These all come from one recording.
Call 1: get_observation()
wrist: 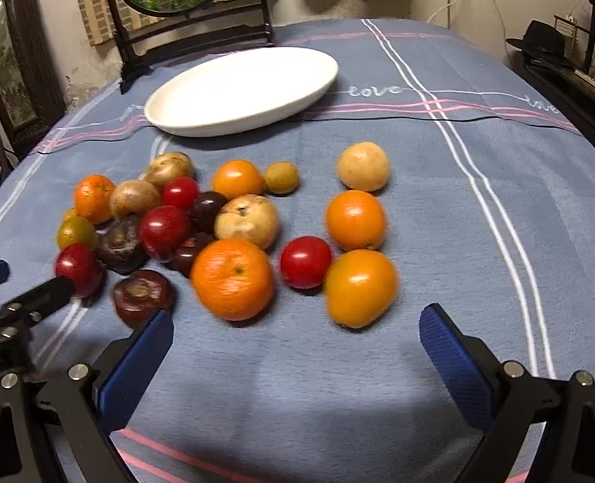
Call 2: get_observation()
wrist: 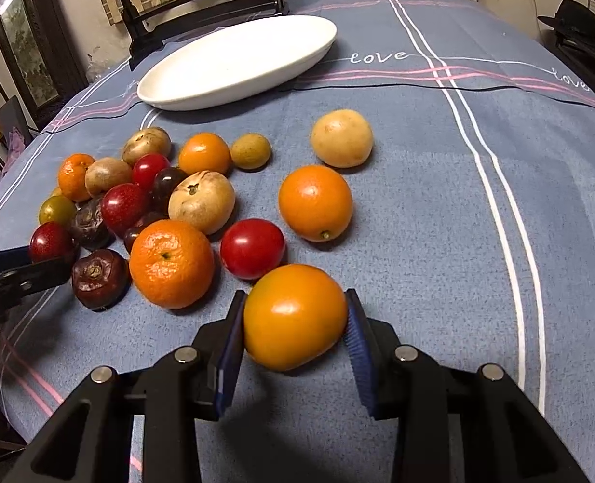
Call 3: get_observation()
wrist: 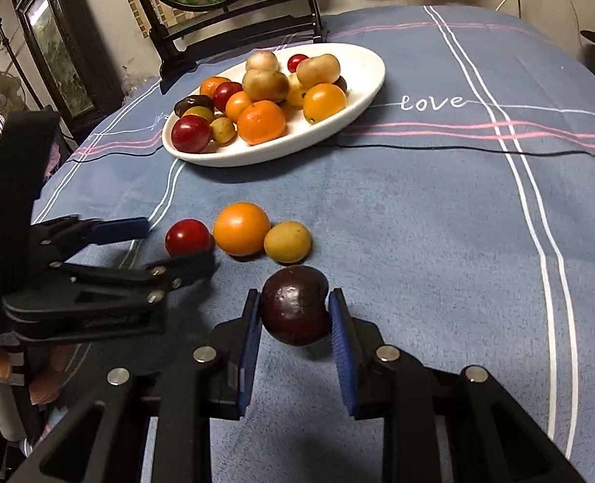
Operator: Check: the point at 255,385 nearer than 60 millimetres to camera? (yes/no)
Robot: no
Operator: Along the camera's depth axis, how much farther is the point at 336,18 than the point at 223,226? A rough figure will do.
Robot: roughly 344 millimetres
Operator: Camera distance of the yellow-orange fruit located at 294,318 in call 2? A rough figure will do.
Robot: roughly 97 millimetres
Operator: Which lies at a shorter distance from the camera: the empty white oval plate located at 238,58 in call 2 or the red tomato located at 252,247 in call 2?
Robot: the red tomato
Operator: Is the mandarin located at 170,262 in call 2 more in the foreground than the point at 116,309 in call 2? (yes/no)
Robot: yes
